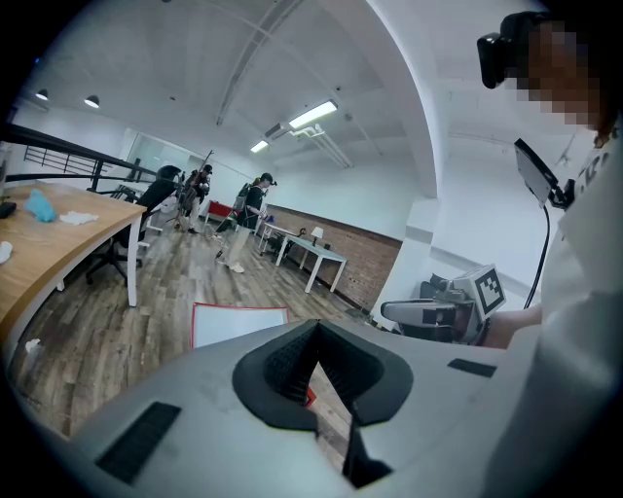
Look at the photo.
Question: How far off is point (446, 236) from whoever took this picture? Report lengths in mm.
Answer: ~1703 millimeters

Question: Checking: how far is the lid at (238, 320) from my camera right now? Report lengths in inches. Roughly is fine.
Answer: ~18 inches

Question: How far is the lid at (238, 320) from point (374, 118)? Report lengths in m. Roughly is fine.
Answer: ~3.18 meters

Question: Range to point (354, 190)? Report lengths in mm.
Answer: ~3017 millimeters

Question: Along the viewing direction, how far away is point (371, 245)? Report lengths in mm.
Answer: ~2633 millimeters

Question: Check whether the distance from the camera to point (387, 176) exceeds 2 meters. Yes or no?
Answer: Yes

